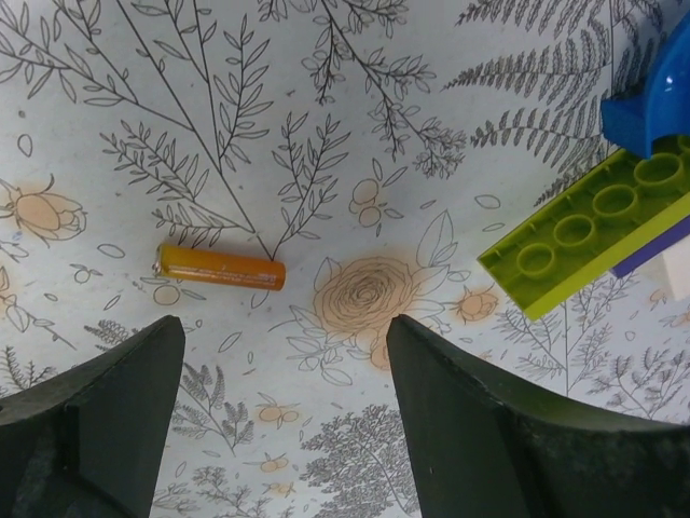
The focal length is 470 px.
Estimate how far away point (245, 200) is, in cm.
14.7
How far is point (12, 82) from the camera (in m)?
0.11
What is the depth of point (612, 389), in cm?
28.6
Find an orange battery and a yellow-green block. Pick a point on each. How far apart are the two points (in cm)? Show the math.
Orange battery: pixel (182, 263), depth ≈ 14.6 cm
Yellow-green block: pixel (636, 194), depth ≈ 15.7 cm
Gap in the image plane ≈ 15.3 cm
Depth gap = 15.7 − 14.6 = 1.1 cm
Straight-line distance = √(gap in the image plane² + depth gap²) = √(15.3² + 1.1²) = 15.3 cm
